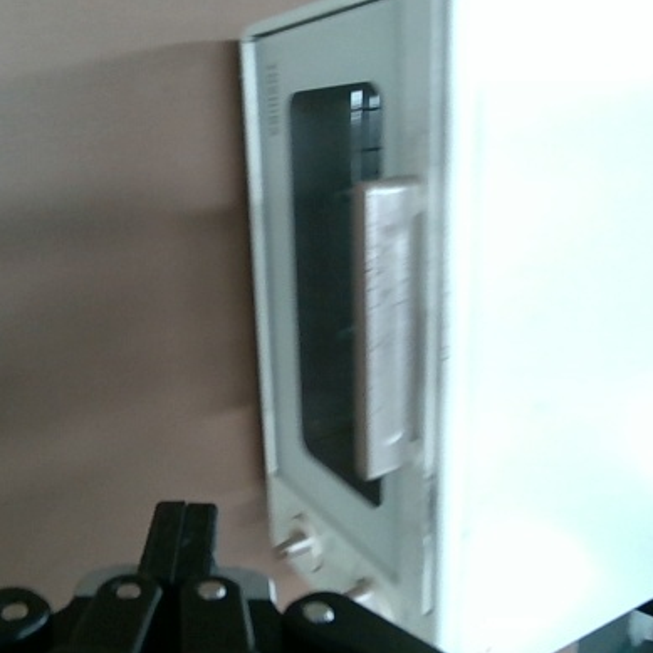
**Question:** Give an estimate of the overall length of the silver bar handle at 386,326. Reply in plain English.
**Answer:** Roughly 13.3 centimetres.

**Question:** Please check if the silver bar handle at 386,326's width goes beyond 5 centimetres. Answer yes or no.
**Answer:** No

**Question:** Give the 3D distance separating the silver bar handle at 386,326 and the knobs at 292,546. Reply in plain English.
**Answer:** 20.5 centimetres or so.

